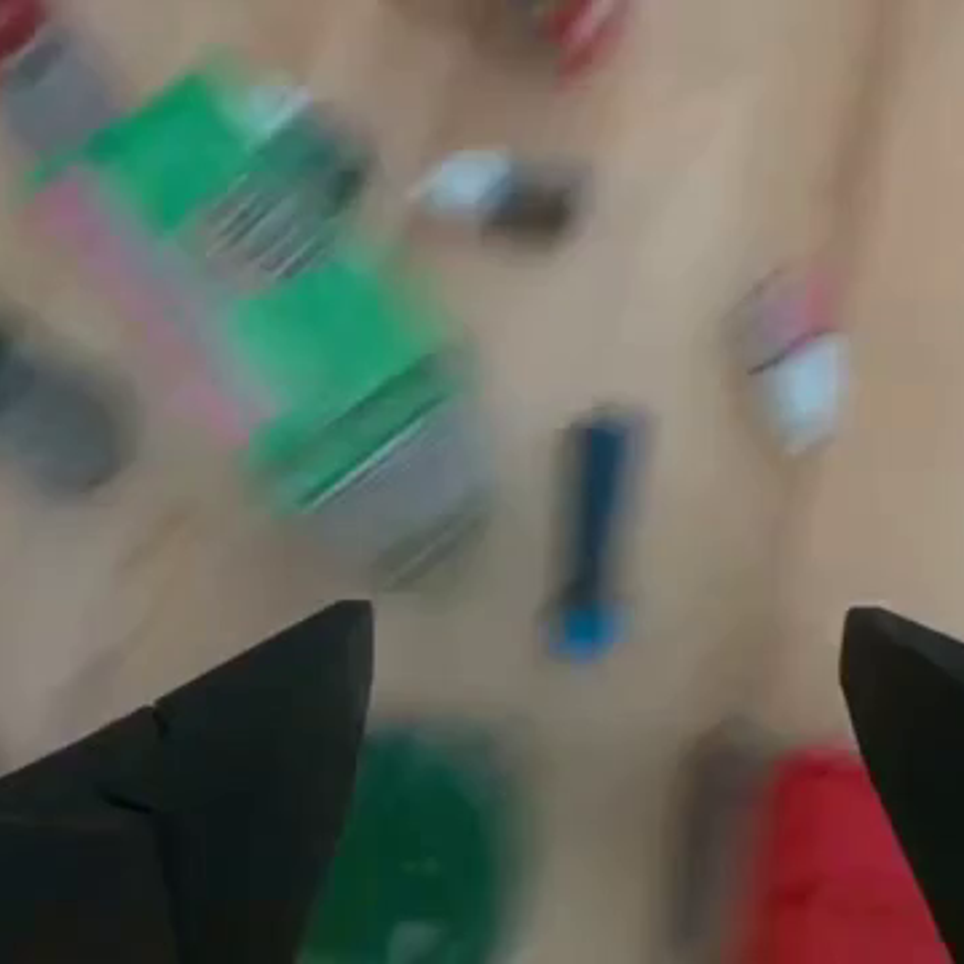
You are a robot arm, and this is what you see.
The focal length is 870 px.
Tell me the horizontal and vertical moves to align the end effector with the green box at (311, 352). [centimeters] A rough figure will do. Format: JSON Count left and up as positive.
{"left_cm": 5, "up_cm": 3}
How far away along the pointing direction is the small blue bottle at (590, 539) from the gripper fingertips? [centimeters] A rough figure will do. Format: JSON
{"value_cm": 13}
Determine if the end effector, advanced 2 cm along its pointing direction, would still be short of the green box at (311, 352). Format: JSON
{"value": true}
